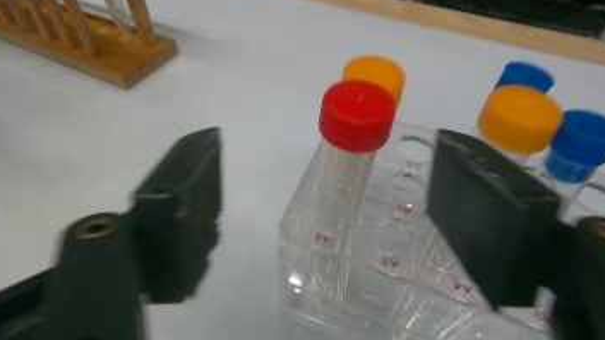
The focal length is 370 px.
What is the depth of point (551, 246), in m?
0.066
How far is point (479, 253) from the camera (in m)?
0.076
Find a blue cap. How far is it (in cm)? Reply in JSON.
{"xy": [523, 72], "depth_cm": 12.9}
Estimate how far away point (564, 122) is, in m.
0.113
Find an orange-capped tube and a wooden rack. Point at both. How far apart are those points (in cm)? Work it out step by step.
Orange-capped tube: pixel (371, 69), depth ≈ 12.5 cm
Wooden rack: pixel (23, 18), depth ≈ 34.5 cm
Difference across the image ≈ 28.9 cm
Depth difference = 34.5 - 12.5 = 22.0 cm
Distance = √(difference across the image² + depth difference²) = √(28.9² + 22.0²) = 36.3 cm
